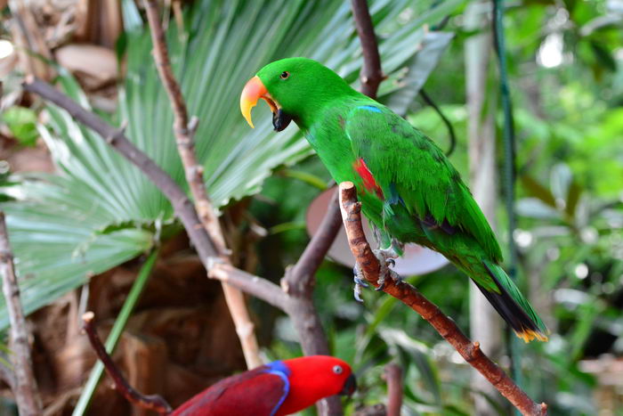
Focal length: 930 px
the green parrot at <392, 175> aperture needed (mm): 89
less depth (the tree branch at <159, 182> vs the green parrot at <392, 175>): green parrot
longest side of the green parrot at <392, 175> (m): 0.343
